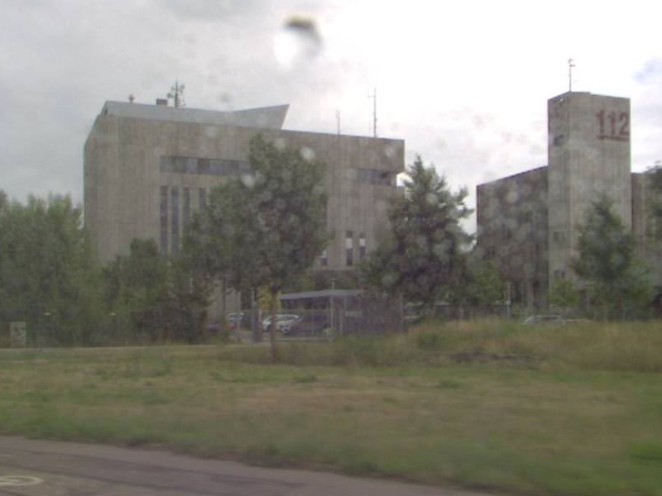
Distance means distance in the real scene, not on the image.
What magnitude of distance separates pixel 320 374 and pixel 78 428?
35.6 ft

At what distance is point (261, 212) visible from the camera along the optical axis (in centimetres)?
2553

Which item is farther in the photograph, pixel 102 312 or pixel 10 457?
pixel 102 312

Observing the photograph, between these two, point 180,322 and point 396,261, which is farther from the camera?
point 180,322

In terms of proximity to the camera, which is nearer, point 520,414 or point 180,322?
point 520,414

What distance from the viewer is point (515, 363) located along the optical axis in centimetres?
2210

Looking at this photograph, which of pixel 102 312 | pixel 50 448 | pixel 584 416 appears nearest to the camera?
pixel 50 448

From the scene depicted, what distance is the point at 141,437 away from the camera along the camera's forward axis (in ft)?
27.9

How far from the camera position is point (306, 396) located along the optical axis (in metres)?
13.9

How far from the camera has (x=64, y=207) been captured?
1867 inches

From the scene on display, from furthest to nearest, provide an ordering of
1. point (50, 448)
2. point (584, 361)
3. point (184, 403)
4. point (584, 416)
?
1. point (584, 361)
2. point (184, 403)
3. point (584, 416)
4. point (50, 448)

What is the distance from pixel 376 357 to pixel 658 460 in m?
15.6

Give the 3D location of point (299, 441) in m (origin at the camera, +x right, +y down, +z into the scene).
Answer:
(-0.30, 1.78, 7.64)

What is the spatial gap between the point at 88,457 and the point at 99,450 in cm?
44

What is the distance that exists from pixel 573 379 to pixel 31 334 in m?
33.7

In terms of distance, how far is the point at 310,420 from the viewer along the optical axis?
1037 centimetres

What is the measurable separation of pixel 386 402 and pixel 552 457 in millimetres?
4941

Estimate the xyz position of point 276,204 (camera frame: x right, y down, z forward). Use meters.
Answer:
(-1.69, -1.27, 25.13)

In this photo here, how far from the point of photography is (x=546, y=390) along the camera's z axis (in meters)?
15.2

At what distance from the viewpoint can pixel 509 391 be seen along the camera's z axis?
581 inches

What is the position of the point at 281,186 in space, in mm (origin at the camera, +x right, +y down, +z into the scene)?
(-1526, -1799, 25054)

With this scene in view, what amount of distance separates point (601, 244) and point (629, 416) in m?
34.6

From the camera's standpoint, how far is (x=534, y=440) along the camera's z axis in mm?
8849
